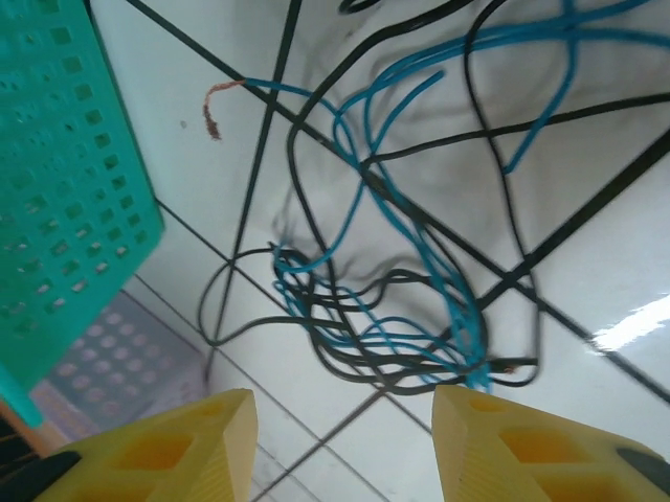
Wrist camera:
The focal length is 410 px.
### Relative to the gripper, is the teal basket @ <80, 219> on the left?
yep

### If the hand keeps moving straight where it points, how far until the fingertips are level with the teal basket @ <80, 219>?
10.0 cm along the approach axis.

